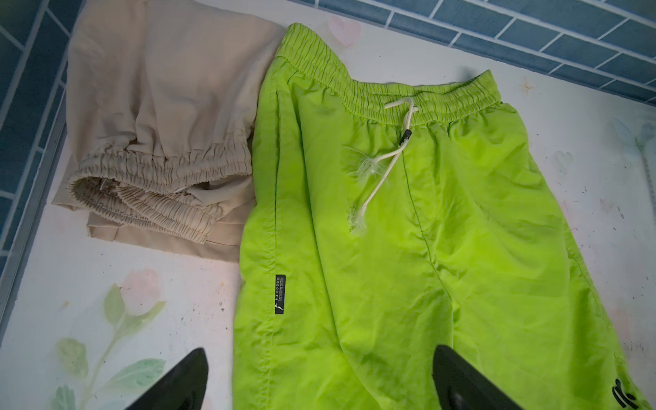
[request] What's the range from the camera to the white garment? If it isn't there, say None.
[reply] None
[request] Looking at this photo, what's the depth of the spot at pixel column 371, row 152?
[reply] Around 12.6 inches
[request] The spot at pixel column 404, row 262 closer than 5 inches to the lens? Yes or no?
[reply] No
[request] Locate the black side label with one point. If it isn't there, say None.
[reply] column 280, row 295
